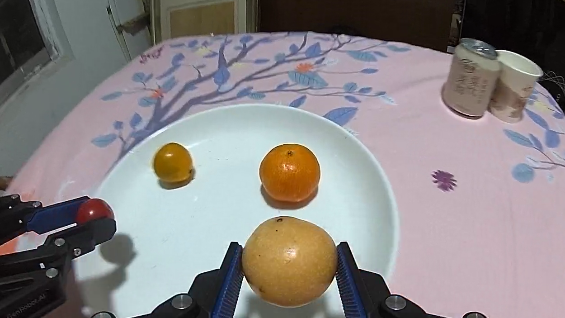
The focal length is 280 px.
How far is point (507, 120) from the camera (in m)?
0.292
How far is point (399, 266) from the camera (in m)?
0.192
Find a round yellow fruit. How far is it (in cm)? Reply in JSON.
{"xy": [289, 255], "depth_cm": 10.6}
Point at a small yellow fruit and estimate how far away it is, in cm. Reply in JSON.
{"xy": [171, 162], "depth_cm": 23.2}
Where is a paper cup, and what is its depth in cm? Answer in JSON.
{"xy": [513, 94], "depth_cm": 26.1}
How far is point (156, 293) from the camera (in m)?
0.182
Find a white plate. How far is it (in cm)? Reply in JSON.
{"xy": [174, 235], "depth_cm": 21.8}
